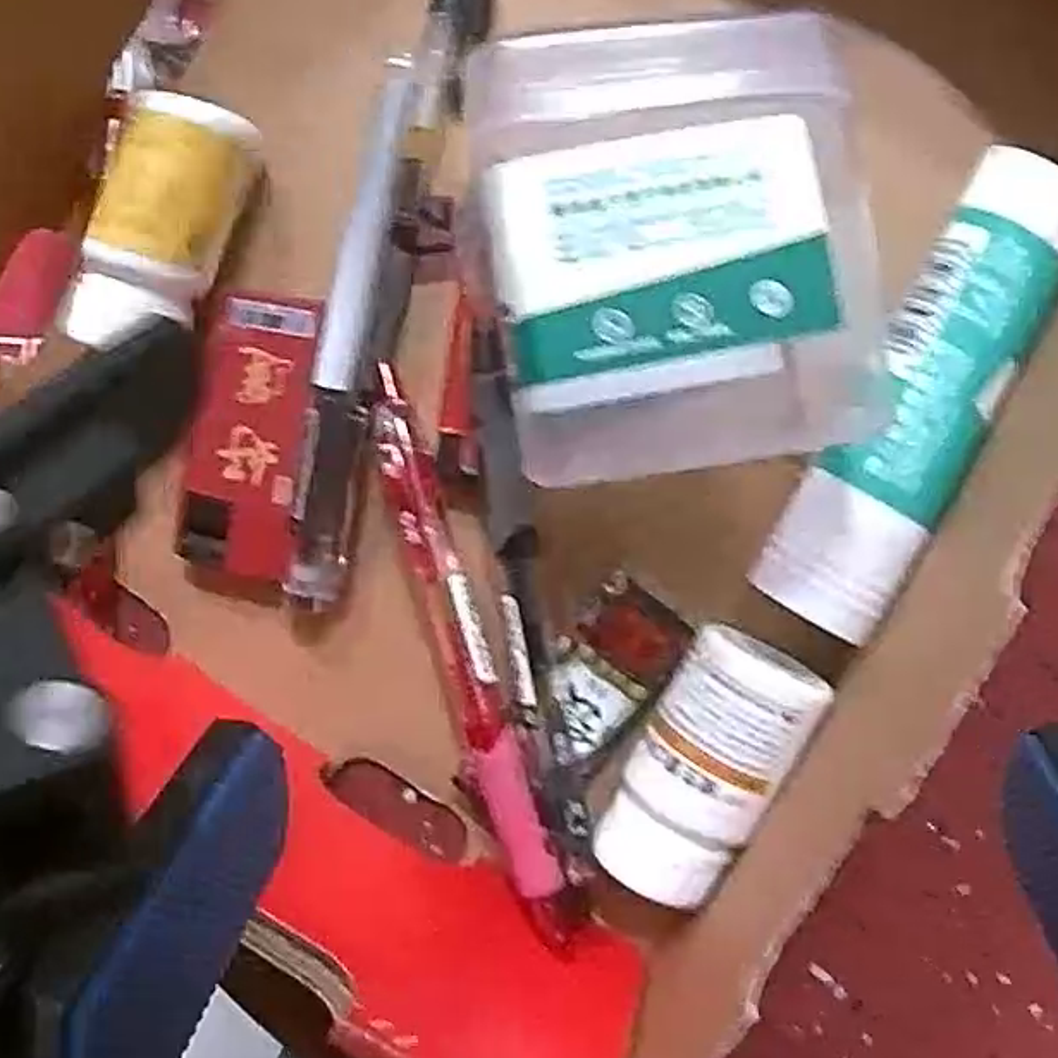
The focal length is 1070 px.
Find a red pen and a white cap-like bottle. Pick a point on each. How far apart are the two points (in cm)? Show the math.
Red pen: pixel (492, 749), depth ≈ 22.2 cm
White cap-like bottle: pixel (855, 523), depth ≈ 21.1 cm
Offset in the image plane ≈ 9.0 cm
Depth offset = 22.2 − 21.1 = 1.1 cm
Distance = √(offset in the image plane² + depth offset²) = √(9.0² + 1.1²) = 9.1 cm
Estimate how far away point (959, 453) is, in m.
0.211
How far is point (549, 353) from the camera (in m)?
0.169
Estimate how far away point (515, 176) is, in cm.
16.8
